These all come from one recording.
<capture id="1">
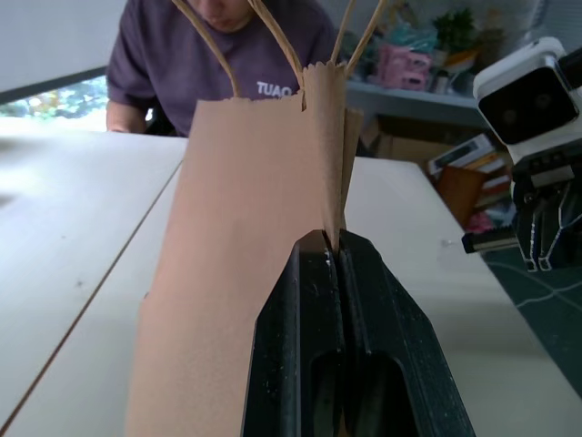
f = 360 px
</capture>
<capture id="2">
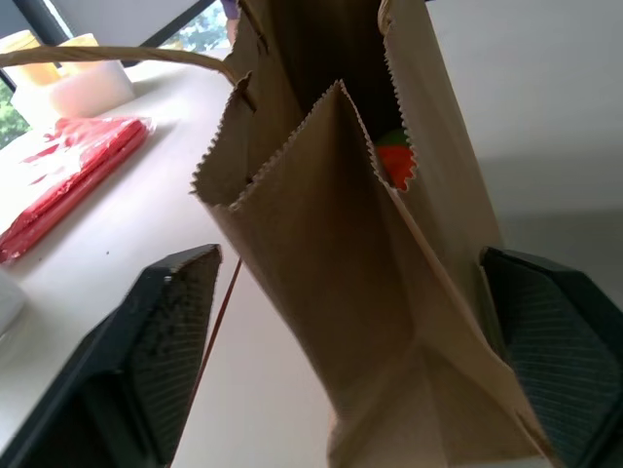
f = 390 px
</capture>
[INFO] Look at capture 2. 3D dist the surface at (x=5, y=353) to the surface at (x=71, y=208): 0.154 meters
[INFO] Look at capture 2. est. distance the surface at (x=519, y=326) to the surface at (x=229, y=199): 0.067 meters
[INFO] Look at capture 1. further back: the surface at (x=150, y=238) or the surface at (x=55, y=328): the surface at (x=150, y=238)
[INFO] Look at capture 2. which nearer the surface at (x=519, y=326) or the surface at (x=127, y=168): the surface at (x=519, y=326)
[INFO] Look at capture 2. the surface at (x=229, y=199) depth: 0.074 meters
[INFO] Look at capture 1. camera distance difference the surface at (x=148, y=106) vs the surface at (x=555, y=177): 0.708 meters
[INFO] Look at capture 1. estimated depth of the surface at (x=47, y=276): 0.312 meters
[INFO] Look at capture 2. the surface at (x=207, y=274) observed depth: 0.091 meters
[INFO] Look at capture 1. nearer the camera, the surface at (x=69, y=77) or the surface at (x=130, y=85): the surface at (x=130, y=85)
